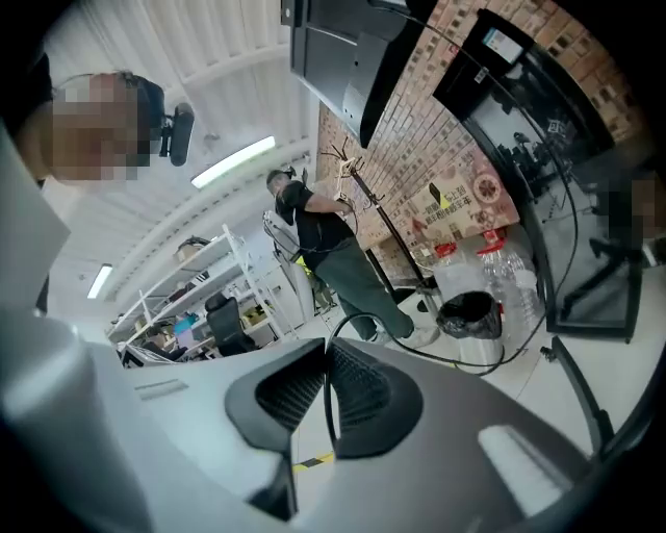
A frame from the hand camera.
Prompt: does point (228, 260) sit closer to the lens than point (386, 338) does
Answer in JSON.
Response: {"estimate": false}

Prompt: In this image, which is closer: point (385, 159) or point (290, 132)? Answer in JSON.
Response: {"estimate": "point (385, 159)"}

Prompt: distance from camera to point (258, 310) in metres? Answer in JSON.
Response: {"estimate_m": 2.02}

Prompt: From where this photo was taken, how far away is point (304, 117) in metres? Answer in JSON.
Response: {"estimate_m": 1.83}

Prompt: How much distance separates the camera from point (364, 232) in metres? Answer in JSON.
Response: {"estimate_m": 2.32}

